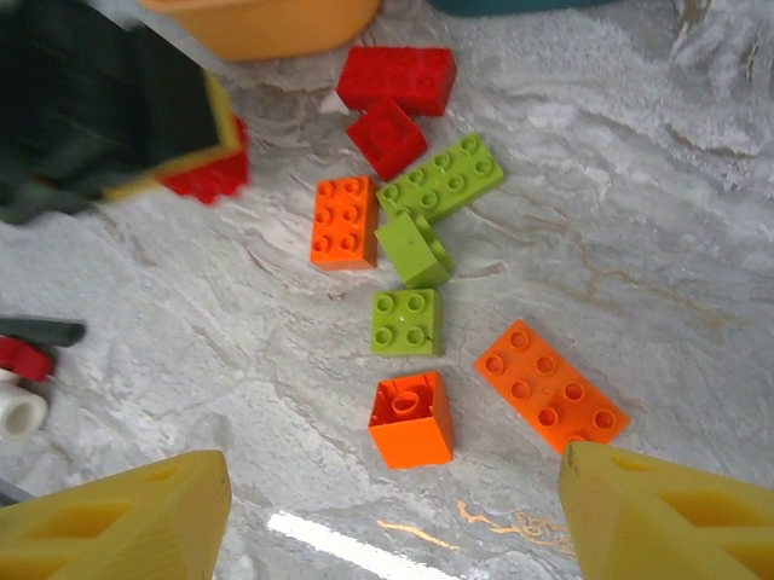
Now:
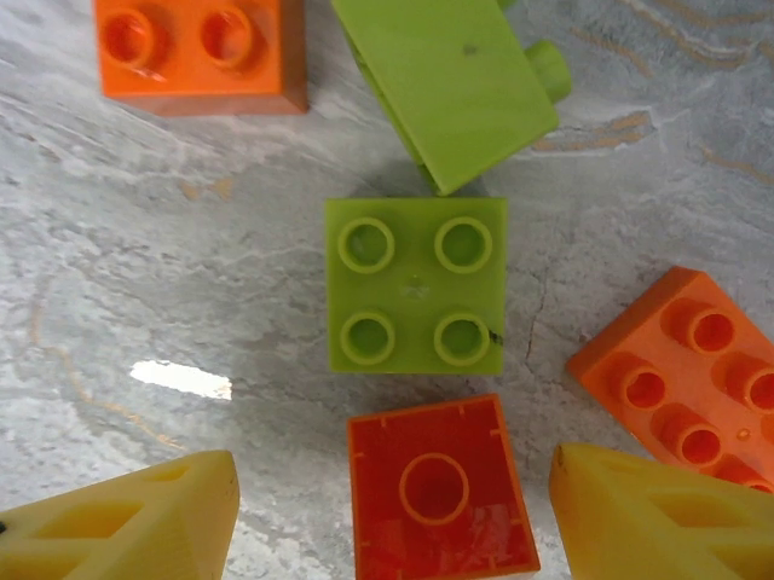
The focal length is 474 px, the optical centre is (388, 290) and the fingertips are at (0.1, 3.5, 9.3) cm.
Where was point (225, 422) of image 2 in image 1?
[331, 393]
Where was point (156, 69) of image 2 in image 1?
[326, 252]
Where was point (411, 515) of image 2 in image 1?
[394, 411]
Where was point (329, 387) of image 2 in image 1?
[375, 376]
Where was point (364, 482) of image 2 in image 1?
[379, 403]
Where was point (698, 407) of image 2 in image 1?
[516, 373]
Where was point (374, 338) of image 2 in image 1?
[384, 337]
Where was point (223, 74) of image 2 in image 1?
[345, 253]
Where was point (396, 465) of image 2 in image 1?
[393, 396]
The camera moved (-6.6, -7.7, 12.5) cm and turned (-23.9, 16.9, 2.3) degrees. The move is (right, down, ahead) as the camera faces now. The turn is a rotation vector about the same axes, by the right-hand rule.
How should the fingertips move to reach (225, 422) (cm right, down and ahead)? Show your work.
Match in image 1: (331, 393)
Lens distortion: small
Without the rotation = (331, 393) rotated by (23.9, -16.9, -2.3) degrees = (178, 197)
Disparity in y = 197 - 422 = -225 px
Pixels from centre = 197 - 290 = -93 px
Depth = (focal length * move down - pixels from centre * move ahead) / disparity = (474 * (-7.7) - (-93) * 12.5) / (-225) = (-3649.8 - (-1162.5)) / (-225) = -2487.3 / (-225) = 11.1 cm
Right of the camera = (x - centre x) * depth / focal length = (225 - 388) * 11.1 / 474 = -3.8 cm
Down from the camera = (y - centre y) * depth / focal length = (422 - 290) * 11.1 / 474 = 3.1 cm
Offset = (right, down, depth) - fingertips = (-3.8, 3.1, 11.1) - (0.1, 3.5, 9.3) = (-3.9, -0.4, 1.8) cm
Between the fingers? no
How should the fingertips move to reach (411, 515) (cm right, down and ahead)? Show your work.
Match in image 1: (394, 411)
Lens distortion: small
Without the rotation = (394, 411) rotated by (23.9, -16.9, -2.3) degrees = (251, 212)
Disparity in y = 212 - 515 = -303 px
Pixels from centre = 212 - 290 = -78 px
Depth = (focal length * move down - pixels from centre * move ahead) / disparity = (474 * (-7.7) - (-78) * 12.5) / (-303) = (-3649.8 - (-975)) / (-303) = -2674.8 / (-303) = 8.8 cm
Right of the camera = (x - centre x) * depth / focal length = (411 - 388) * 8.8 / 474 = 0.4 cm
Down from the camera = (y - centre y) * depth / focal length = (515 - 290) * 8.8 / 474 = 4.2 cm
Offset = (right, down, depth) - fingertips = (0.4, 4.2, 8.8) - (0.1, 3.5, 9.3) = (0.3, 0.7, -0.5) cm
Between the fingers? yes
